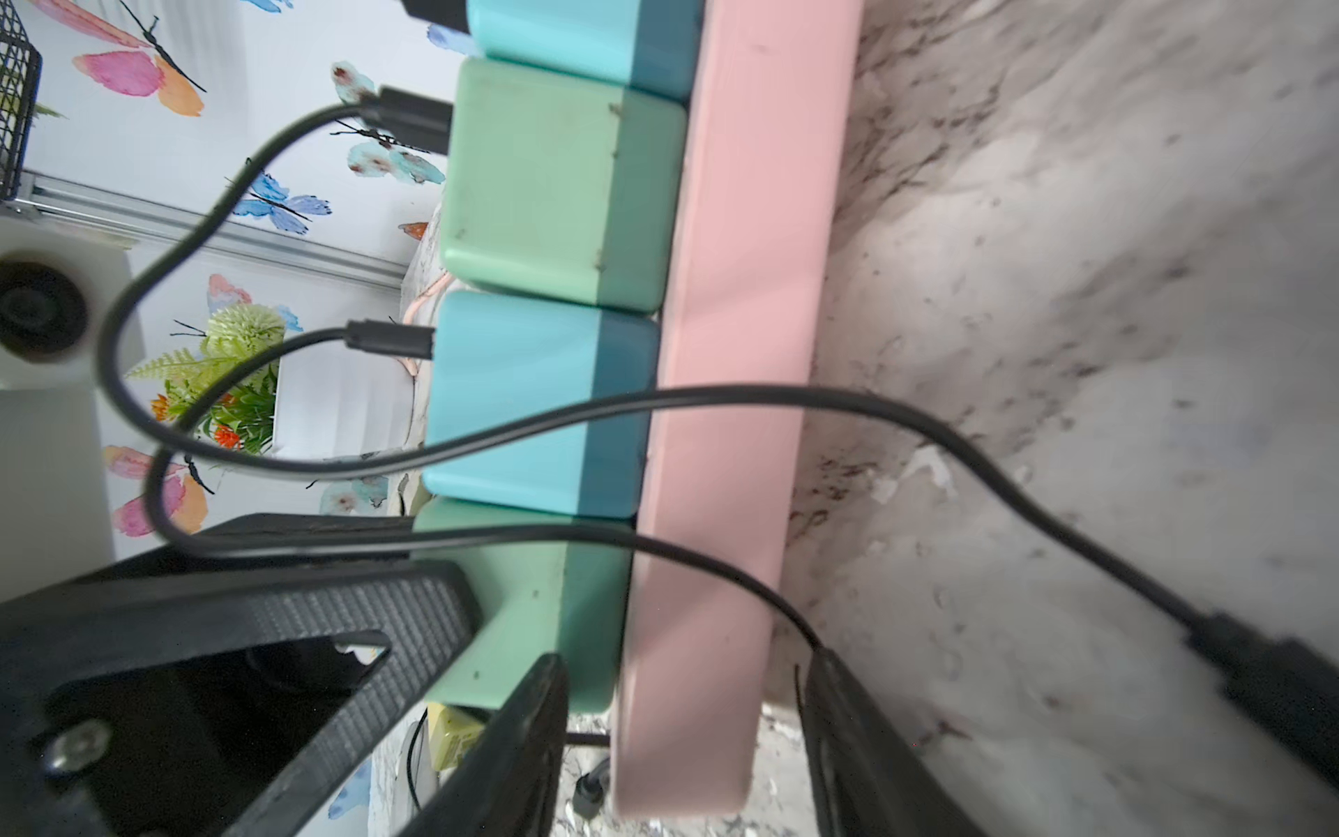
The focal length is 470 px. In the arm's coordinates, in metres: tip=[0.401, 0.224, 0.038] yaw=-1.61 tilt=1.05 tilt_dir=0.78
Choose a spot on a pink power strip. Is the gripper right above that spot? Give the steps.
Pink power strip: at (778, 47)
Spot straight below the gripper: (675, 683)
Gap right in the image ≈ 0.038 m
Gap up in the image ≈ 0.102 m
Image right, in the arm's axes = (cos(yaw), sin(yaw)) = (cos(-1.61), sin(-1.61)) = (-0.039, -0.999)
Image up, in the arm's axes = (-sin(yaw), cos(yaw)) = (0.999, -0.039)
Move = gap right × image right + gap up × image up = 0.038 × (-0.039, -0.999) + 0.102 × (0.999, -0.039) = (0.100, -0.042) m
New position = tip + move = (0.401, 0.224) + (0.100, -0.042) = (0.501, 0.182) m
Distance to move = √(0.100² + (-0.042)²) = 0.108 m
Lined up (within 0.02 m)? 0.108 ≥ 0.02, so no
